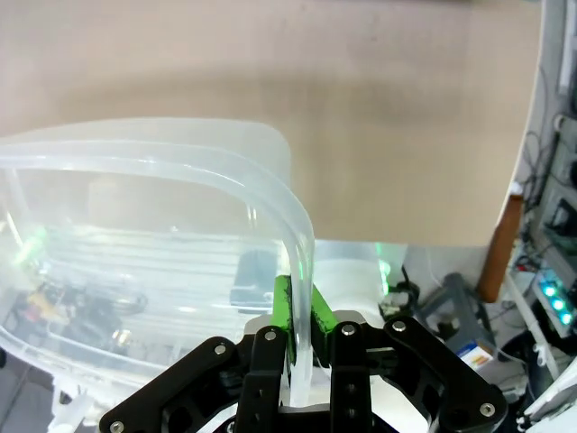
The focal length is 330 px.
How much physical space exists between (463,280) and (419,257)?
0.345 meters

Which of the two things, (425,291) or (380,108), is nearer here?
(380,108)

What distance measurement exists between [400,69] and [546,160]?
1.368 metres

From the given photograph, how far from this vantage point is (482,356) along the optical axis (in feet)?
4.156

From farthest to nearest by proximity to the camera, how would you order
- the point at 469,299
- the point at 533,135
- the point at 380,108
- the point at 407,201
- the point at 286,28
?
the point at 469,299 → the point at 533,135 → the point at 407,201 → the point at 380,108 → the point at 286,28

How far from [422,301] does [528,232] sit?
0.716m

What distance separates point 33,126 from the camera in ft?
1.216

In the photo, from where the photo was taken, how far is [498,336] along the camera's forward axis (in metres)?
1.843

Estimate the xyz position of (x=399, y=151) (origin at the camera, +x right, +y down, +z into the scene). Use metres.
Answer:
(0.134, -0.087, 0.373)

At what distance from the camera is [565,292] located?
1410 millimetres

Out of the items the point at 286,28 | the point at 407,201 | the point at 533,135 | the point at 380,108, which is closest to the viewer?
the point at 286,28

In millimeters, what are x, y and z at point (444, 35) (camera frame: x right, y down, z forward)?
(172, -207, 293)

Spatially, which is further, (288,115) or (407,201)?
(407,201)

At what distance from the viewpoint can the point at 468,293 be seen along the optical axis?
1571mm

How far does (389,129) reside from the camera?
36.0cm

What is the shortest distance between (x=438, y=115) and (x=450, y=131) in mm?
26

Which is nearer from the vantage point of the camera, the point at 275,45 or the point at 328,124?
the point at 275,45

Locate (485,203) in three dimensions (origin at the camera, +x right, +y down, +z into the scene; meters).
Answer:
(0.275, -0.028, 0.402)

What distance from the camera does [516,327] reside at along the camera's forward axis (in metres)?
1.799

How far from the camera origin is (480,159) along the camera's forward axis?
369 millimetres

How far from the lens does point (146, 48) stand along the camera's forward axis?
12.57 inches

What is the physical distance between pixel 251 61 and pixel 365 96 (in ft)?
0.431

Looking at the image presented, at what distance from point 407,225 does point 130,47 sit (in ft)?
1.386
